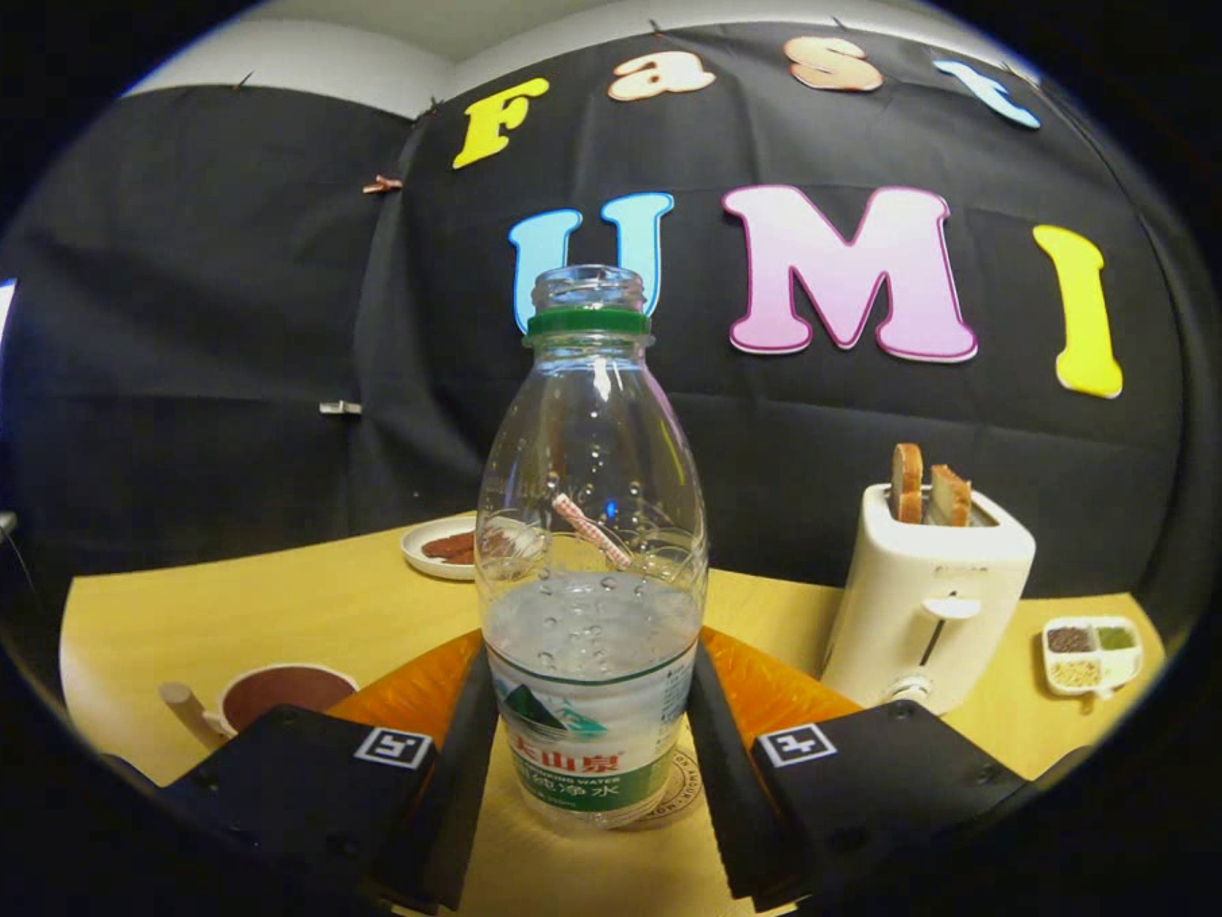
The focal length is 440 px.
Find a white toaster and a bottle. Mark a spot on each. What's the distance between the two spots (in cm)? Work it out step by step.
White toaster: at (936, 575), depth ≈ 18.1 cm
Bottle: at (588, 571), depth ≈ 9.4 cm
Difference across the image ≈ 19.6 cm
Depth difference = 18.1 − 9.4 = 8.7 cm
Total distance = √(difference across the image² + depth difference²) = √(19.6² + 8.7²) = 21.4 cm
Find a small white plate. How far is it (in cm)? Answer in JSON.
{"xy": [456, 571], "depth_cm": 49.6}
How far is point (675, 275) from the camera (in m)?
0.599
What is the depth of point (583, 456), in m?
0.097
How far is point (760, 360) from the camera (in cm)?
54.6
